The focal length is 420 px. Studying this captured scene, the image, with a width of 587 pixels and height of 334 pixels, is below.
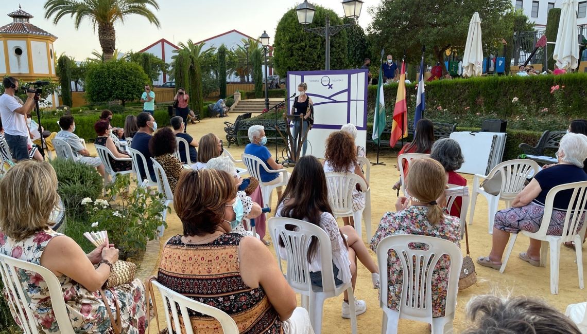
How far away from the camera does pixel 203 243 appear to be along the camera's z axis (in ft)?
5.40

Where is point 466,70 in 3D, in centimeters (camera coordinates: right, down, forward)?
(449, -250, 1091)

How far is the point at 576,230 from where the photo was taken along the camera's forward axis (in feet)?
10.9

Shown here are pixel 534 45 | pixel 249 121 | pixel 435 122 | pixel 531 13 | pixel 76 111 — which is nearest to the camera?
pixel 435 122

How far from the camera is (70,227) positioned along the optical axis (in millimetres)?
3871

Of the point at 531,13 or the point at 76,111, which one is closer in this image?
the point at 76,111

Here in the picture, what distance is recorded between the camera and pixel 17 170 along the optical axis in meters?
1.85

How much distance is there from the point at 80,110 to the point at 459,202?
17588 millimetres

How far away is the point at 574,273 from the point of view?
3.61m

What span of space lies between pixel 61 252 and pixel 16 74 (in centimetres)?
2975

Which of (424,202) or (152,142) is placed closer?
(424,202)

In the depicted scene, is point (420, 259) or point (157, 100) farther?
point (157, 100)

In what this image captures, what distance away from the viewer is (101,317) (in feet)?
6.42

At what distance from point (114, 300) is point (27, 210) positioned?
59cm

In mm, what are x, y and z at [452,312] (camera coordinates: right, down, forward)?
(875, 804, 2316)

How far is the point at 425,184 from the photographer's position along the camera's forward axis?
239cm

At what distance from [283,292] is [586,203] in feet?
9.68

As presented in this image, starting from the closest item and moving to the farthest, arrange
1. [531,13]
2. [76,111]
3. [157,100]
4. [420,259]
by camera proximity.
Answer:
[420,259] < [76,111] < [157,100] < [531,13]

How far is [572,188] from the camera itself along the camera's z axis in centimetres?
319

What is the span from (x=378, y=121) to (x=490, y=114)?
11.1 feet

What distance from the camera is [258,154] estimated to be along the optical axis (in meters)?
4.93

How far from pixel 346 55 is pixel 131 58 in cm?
2059

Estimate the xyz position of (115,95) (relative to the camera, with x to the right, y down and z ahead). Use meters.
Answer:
(-7.68, -3.10, 18.16)
